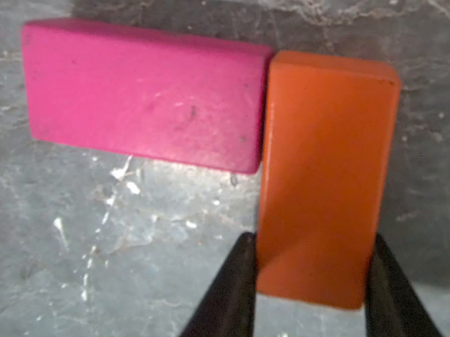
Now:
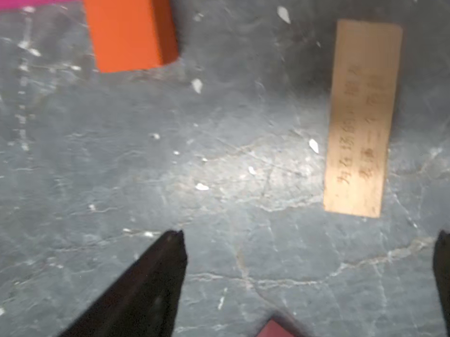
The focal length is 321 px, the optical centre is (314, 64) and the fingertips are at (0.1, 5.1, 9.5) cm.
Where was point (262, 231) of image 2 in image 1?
out of view
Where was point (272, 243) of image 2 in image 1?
out of view
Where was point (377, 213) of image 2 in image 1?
out of view
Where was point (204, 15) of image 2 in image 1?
[414, 217]
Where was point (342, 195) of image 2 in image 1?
out of view
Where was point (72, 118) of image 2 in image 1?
[166, 282]
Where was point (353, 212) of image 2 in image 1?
out of view
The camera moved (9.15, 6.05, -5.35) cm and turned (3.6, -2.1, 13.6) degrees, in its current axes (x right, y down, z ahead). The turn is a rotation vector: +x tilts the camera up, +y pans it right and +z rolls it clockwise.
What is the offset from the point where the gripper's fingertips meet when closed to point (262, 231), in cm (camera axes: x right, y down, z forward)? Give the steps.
Match in image 1: out of view, so can't triangulate
Depth ≈ 16.1 cm
Right of the camera ≈ -2.6 cm
Down from the camera ≈ 7.8 cm
From the fingertips = (right, down, depth) − fingertips = (-2.6, 7.8, 16.1) − (0.1, 5.1, 9.5) = (-2.7, 2.7, 6.6) cm
Between the fingers? no
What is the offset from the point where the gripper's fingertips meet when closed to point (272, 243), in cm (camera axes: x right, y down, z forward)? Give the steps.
Match in image 1: out of view, so can't triangulate
Depth ≈ 16.2 cm
Right of the camera ≈ -2.1 cm
Down from the camera ≈ 8.4 cm
From the fingertips = (right, down, depth) − fingertips = (-2.1, 8.4, 16.2) − (0.1, 5.1, 9.5) = (-2.2, 3.3, 6.7) cm
Between the fingers? no
